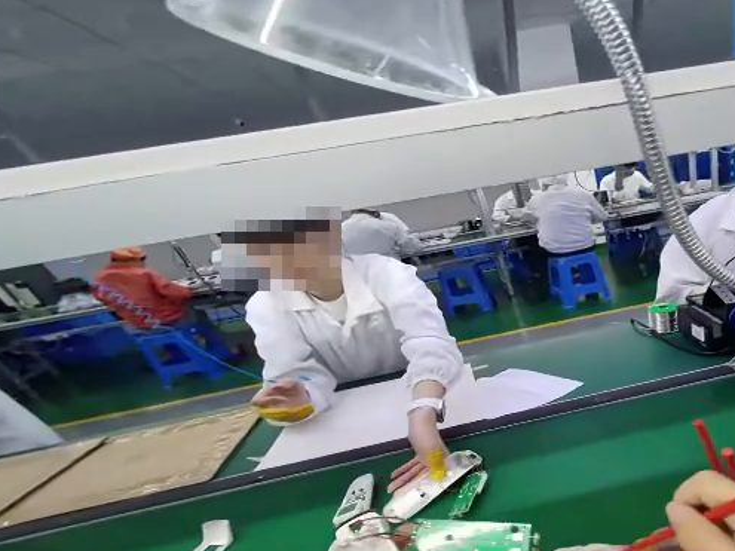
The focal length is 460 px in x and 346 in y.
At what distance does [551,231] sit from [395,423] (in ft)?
11.11

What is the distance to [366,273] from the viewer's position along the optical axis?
3.373 ft

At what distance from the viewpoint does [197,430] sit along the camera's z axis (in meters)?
1.04

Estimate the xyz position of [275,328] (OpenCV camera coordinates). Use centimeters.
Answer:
(-17.3, 14.7, 104.7)

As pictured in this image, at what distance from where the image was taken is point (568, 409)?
0.66 meters

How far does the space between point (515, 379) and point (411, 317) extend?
256 mm

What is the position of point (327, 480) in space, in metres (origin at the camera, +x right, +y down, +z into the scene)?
(-0.069, 0.400, 0.684)

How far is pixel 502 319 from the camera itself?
4.68m

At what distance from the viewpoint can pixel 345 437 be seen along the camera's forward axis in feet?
2.62

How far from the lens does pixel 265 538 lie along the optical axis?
1.913ft

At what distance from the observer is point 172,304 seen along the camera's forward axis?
419.8 cm

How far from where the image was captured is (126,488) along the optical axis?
33.41 inches

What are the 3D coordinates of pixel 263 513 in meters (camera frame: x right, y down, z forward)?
(-0.147, 0.428, 0.642)

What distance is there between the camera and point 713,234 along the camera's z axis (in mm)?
1053
